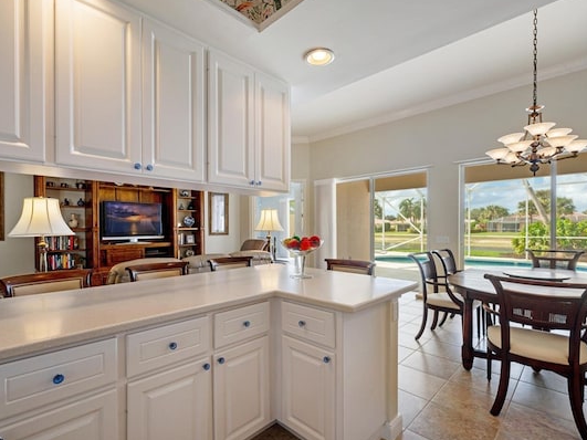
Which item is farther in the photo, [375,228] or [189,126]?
[375,228]

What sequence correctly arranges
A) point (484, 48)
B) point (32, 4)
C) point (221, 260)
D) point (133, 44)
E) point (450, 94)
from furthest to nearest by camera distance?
point (450, 94) → point (484, 48) → point (221, 260) → point (133, 44) → point (32, 4)

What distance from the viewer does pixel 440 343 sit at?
321cm

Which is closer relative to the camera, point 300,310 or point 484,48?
point 300,310

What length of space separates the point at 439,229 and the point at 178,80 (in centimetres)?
452

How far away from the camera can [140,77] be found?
1.53m

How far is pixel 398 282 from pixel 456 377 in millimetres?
1240

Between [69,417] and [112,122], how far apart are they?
1.29 meters

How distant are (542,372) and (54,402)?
3505 mm

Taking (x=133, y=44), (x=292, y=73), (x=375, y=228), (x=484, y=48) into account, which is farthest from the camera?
(x=375, y=228)

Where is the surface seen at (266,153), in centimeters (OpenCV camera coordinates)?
(-21, -51, 221)

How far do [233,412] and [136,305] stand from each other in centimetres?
78

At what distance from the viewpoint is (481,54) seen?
136 inches

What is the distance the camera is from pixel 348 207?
644 cm

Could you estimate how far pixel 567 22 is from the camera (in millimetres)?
2933

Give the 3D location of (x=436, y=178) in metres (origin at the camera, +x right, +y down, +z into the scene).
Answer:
(2.35, -0.69, 4.90)

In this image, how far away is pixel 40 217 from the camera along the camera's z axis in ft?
8.44

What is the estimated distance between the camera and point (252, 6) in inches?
67.2

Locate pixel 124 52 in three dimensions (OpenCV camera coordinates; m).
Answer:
(-0.89, -0.88, 1.47)

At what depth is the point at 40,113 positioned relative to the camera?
120 cm

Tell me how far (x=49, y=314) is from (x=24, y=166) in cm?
66

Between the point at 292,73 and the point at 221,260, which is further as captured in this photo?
the point at 221,260

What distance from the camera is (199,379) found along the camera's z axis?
4.53 ft
